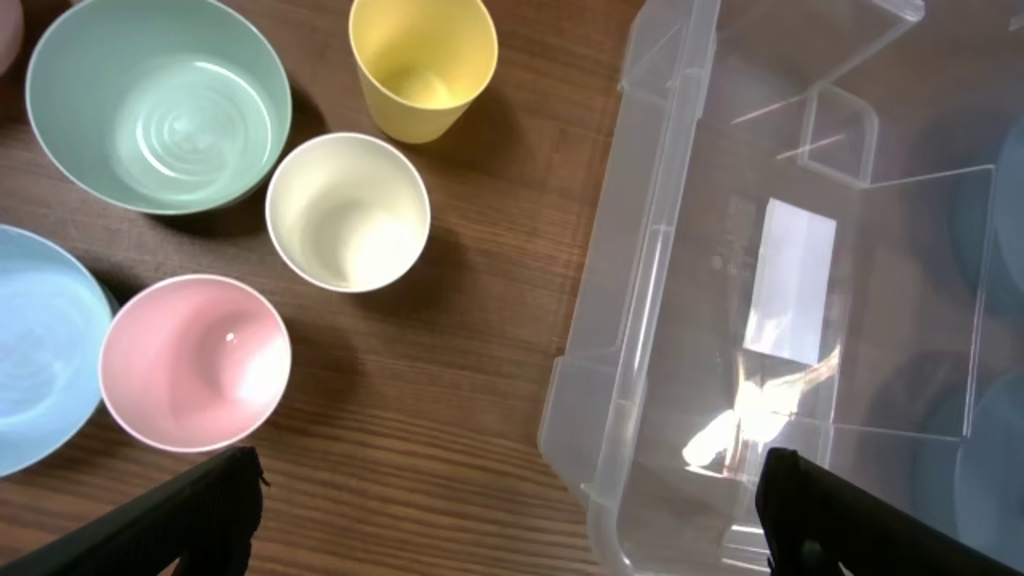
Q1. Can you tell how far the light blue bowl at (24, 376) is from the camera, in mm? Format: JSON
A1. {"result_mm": 278}

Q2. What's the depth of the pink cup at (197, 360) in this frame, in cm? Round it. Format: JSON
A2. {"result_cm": 29}

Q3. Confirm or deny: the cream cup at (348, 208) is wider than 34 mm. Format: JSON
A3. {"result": true}

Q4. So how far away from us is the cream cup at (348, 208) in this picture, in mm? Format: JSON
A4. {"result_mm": 326}

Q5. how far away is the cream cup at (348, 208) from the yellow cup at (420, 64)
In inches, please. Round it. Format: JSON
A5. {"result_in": 4}

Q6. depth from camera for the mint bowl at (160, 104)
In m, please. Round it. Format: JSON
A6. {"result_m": 0.31}

